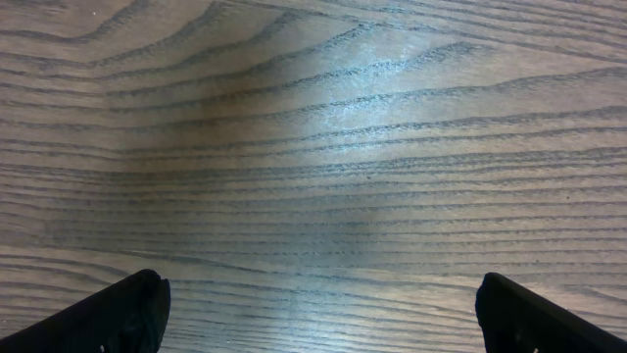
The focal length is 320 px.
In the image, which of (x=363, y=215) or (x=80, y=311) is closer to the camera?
(x=80, y=311)

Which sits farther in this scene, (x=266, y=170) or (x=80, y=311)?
(x=266, y=170)

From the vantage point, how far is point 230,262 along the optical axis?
162 millimetres

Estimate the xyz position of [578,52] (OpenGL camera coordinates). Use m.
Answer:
(0.128, 0.061, -0.153)

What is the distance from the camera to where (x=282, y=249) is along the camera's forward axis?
16.3 centimetres

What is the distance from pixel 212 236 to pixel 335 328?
8.4 centimetres

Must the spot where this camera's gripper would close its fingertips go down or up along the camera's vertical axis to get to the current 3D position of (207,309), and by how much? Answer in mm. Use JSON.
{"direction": "down", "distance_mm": 36}

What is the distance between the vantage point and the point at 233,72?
143 millimetres

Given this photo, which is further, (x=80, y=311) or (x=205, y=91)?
(x=205, y=91)

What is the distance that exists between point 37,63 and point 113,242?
0.09m

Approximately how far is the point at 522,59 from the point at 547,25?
0.060ft

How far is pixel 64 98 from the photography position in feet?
0.46

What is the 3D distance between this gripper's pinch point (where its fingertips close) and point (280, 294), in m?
0.08

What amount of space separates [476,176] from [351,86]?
79mm

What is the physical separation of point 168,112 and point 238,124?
0.03 m

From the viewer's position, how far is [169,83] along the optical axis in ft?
0.47

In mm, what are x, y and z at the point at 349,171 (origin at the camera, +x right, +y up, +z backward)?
(17, 3, -157)

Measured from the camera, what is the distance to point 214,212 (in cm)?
15.6

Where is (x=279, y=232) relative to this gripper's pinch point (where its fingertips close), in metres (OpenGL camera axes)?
(-0.017, 0.006, -0.066)

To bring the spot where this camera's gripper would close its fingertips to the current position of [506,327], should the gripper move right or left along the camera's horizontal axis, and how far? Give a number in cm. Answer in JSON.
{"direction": "right", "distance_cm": 4.9}

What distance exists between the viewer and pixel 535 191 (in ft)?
0.55

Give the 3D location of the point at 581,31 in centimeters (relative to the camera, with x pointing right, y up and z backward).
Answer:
(12.8, 7.0, -15.1)

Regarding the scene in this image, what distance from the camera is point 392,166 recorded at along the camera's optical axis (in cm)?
15.8

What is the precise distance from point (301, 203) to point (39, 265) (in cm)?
13.2

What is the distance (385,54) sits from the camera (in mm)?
147
